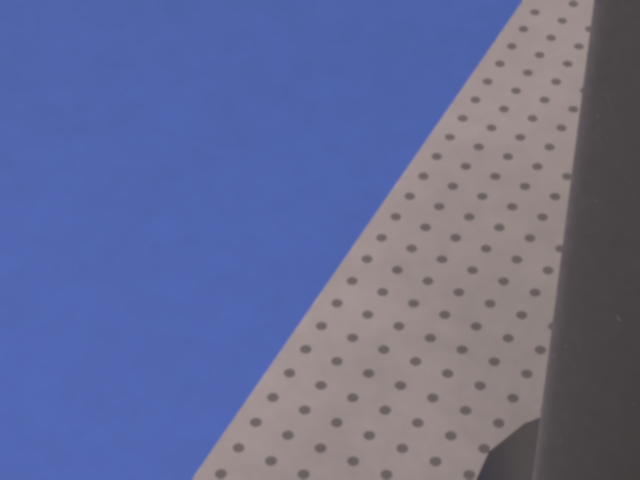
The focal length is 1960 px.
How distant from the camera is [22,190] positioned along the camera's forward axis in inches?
96.99

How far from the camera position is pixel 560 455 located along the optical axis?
27.82 inches

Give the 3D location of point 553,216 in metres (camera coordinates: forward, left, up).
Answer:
(1.128, -0.134, 0.013)

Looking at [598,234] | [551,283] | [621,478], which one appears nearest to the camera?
[598,234]

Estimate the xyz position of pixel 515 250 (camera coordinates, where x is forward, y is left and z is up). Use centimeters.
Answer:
(110.9, -11.0, -0.6)

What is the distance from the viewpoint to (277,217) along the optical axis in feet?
7.968

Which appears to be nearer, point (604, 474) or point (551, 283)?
point (604, 474)

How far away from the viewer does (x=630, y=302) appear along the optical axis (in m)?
0.629

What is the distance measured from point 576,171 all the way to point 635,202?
3.5 centimetres

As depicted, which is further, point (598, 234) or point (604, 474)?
point (604, 474)

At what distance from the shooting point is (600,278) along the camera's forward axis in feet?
2.073

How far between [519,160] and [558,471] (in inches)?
18.39

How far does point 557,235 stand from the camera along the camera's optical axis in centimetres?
111.7

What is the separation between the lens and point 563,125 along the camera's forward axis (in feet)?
3.877

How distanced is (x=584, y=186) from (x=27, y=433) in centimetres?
164.3

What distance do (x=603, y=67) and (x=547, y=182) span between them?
568 millimetres

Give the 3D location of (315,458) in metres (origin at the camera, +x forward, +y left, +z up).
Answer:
(1.006, 0.002, -0.112)

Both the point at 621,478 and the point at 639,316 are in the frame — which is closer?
the point at 639,316

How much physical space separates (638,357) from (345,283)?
458mm

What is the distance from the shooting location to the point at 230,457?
100.7cm

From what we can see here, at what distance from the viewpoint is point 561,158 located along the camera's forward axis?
3.811 feet

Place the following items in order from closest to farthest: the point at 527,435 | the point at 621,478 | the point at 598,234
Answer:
the point at 598,234, the point at 621,478, the point at 527,435

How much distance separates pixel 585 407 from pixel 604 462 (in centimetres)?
2.5
